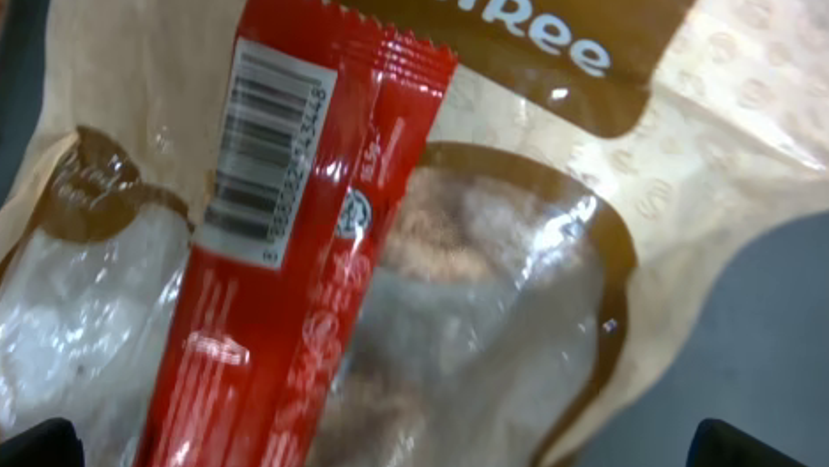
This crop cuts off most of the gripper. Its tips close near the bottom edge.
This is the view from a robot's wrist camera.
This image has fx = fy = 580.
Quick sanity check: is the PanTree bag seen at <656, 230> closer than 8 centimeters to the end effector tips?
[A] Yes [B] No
A
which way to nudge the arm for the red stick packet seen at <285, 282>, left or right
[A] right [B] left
B
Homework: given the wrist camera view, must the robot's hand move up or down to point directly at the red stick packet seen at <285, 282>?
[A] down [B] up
B
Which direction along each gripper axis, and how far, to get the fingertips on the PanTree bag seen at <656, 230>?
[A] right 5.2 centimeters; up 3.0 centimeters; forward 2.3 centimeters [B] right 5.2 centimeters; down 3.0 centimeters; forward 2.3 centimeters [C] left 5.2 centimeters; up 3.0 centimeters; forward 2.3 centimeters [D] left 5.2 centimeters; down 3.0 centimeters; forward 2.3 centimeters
A
